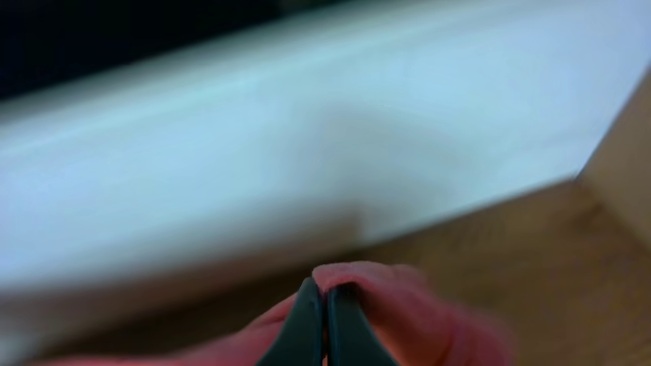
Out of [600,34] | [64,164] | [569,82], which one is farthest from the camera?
[569,82]

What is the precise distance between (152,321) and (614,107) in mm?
811

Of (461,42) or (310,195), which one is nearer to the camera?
(461,42)

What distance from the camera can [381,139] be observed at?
1.330 feet

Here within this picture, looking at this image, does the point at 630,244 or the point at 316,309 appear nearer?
the point at 316,309

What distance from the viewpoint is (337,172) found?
0.426 meters

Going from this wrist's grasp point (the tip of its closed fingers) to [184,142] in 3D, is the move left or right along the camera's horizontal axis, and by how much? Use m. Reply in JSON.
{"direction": "left", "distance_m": 0.142}

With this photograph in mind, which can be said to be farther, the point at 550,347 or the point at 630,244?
the point at 630,244

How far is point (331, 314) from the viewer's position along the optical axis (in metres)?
0.070

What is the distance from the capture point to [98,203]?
0.366 m

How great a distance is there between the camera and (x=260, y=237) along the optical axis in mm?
483

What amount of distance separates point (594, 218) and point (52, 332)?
0.911m

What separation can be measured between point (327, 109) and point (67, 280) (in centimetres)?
41.9

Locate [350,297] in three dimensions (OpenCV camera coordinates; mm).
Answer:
(7, 27, 78)

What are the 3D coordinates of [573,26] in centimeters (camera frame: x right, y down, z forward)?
(27.5, -17.0, 35.9)

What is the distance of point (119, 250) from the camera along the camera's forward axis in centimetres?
42.7

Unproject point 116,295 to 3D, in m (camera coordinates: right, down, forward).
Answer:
(-0.312, 0.172, 0.495)

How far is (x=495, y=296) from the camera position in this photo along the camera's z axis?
0.502 meters

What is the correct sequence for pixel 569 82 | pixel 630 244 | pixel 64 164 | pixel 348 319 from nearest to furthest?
pixel 348 319 < pixel 64 164 < pixel 569 82 < pixel 630 244

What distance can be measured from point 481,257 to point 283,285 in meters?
0.338

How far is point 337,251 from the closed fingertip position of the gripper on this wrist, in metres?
0.484

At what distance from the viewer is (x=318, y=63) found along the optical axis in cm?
31.5

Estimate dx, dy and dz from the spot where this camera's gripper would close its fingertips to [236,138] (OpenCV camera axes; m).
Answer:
(-0.091, -0.080, 0.256)

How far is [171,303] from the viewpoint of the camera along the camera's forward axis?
55.1cm

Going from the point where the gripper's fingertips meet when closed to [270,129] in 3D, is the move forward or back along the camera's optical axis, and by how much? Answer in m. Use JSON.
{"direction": "forward", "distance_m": 0.259}

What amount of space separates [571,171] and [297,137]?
1.665 feet

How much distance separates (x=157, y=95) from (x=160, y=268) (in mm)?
283
